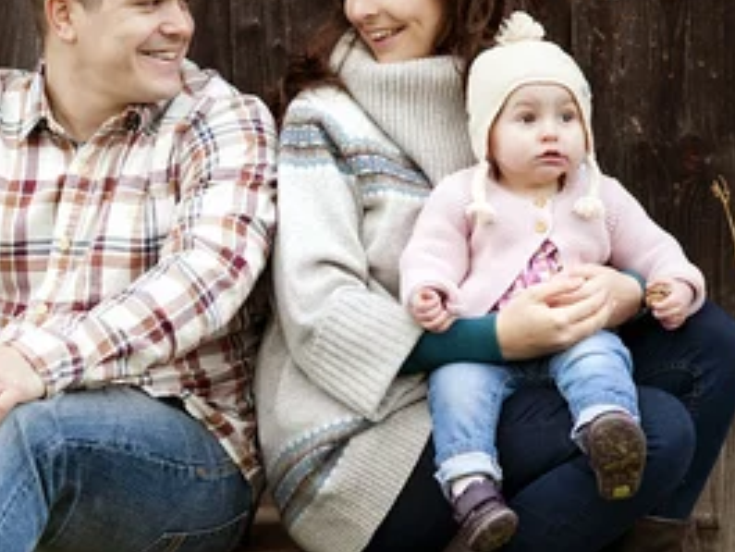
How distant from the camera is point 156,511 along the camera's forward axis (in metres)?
3.23

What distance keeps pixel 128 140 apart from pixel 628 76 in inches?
44.3

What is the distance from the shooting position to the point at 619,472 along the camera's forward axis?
3.07 meters

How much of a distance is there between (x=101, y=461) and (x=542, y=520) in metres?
0.74

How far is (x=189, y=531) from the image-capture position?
10.8 ft

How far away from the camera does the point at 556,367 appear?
3262 millimetres

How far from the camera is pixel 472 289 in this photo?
3349 millimetres

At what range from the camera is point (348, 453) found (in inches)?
129

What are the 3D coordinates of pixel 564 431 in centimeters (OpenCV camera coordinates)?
(33, 26, 323)

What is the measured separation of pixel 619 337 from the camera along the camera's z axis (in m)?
3.45

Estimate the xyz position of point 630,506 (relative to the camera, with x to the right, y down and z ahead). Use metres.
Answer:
(0.44, 0.39, 3.26)

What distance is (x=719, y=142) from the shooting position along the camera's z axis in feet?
13.3

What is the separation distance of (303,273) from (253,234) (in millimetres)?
115

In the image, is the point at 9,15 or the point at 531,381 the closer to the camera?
the point at 531,381

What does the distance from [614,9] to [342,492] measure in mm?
1310

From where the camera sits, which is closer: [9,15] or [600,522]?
[600,522]

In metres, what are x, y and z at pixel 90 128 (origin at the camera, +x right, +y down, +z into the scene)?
(-0.51, -0.27, 3.50)

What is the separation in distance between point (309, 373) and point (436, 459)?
28 centimetres

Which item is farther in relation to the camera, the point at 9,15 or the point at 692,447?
the point at 9,15

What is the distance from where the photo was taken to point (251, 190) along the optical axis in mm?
3391

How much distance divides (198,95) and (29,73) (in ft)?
1.17
